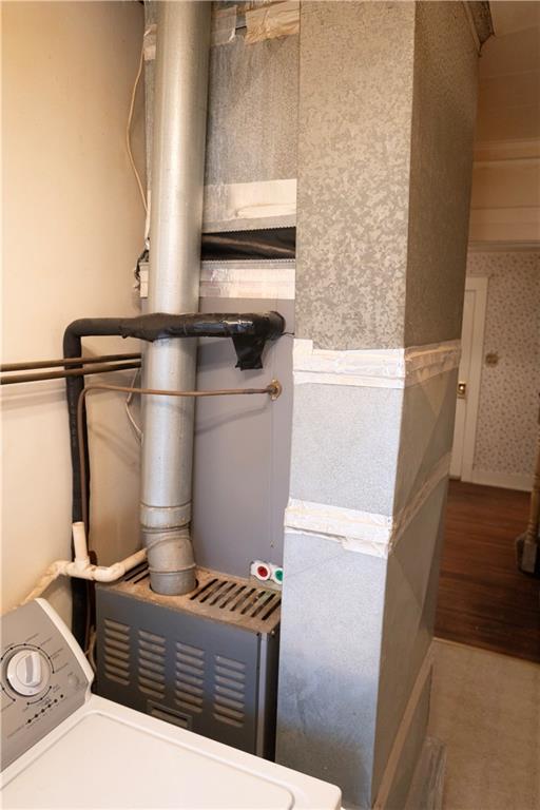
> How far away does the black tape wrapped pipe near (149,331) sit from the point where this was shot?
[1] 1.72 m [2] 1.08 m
[1]
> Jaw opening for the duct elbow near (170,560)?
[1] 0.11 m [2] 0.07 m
[1]
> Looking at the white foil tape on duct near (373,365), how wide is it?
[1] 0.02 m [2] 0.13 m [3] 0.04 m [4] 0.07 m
[4]
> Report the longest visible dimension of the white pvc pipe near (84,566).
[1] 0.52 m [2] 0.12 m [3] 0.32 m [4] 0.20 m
[3]
